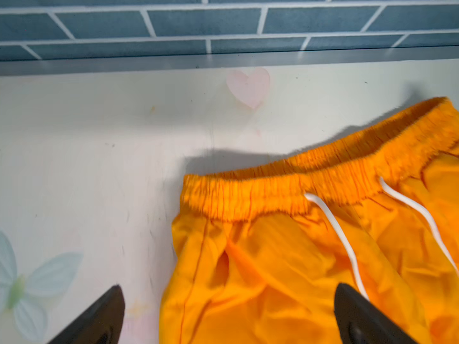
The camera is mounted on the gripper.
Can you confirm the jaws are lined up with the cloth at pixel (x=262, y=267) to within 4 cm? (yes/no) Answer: no
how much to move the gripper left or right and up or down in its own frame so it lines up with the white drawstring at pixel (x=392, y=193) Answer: right: 16.5 cm / down: 2.7 cm
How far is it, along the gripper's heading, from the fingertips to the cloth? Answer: 7.6 cm
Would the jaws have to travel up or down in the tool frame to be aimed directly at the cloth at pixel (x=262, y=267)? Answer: down
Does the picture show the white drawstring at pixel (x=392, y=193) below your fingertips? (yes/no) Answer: no
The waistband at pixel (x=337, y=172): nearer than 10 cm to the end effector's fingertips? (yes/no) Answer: no
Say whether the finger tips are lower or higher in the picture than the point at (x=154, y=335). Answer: higher
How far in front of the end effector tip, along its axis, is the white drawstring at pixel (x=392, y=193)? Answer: 11.6 cm
